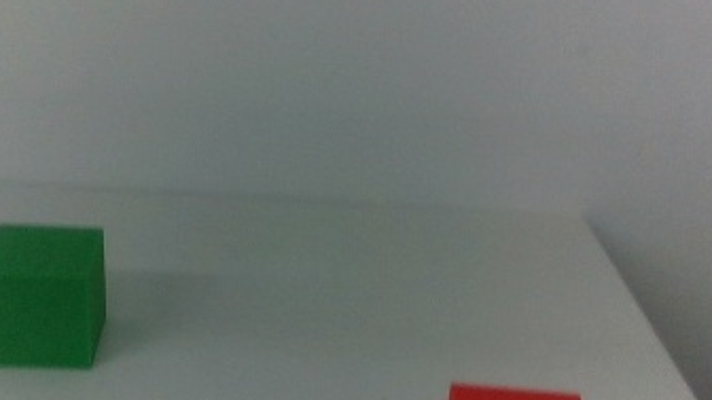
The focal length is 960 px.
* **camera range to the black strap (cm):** Not in view.
* **the spot at column 611, row 284 z-depth (cm):** 57.6
* **distance between the spot at column 456, row 324 and the spot at column 558, row 246 (cm):** 11.8
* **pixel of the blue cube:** Not in frame.
* **the spot at column 662, row 257 or the green cube in front:** green cube
